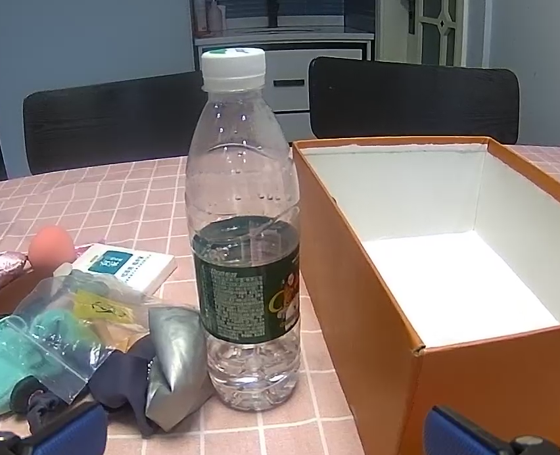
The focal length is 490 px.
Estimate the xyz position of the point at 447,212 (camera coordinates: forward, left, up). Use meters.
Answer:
(0.523, -0.184, 0.020)

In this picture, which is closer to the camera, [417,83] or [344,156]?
[344,156]

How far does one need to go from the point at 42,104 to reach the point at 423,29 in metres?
1.61

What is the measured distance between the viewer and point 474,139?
49.1 cm

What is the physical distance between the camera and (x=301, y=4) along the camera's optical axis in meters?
2.50

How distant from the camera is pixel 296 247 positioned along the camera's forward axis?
27.7 centimetres

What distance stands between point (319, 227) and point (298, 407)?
0.14m

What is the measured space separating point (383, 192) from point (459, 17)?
1109 millimetres

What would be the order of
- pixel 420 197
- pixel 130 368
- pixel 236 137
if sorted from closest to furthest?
1. pixel 236 137
2. pixel 130 368
3. pixel 420 197

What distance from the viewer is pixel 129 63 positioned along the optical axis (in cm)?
194.8

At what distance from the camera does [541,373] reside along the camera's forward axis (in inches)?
8.84

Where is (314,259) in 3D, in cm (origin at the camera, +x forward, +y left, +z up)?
(40.2, -2.8, -2.6)

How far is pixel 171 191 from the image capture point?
66.2cm

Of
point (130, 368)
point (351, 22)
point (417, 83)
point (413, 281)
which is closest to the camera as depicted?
point (130, 368)

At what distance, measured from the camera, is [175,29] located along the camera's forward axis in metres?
1.92

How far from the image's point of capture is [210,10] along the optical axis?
2.34 m

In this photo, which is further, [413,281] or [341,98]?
[341,98]

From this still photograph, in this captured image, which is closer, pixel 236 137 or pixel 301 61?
pixel 236 137

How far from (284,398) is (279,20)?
2.51 m

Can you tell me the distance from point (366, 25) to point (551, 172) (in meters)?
1.73

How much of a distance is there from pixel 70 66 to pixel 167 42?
430mm

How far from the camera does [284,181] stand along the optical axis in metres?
0.26

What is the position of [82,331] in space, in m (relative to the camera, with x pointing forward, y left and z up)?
(0.328, 0.142, -0.071)
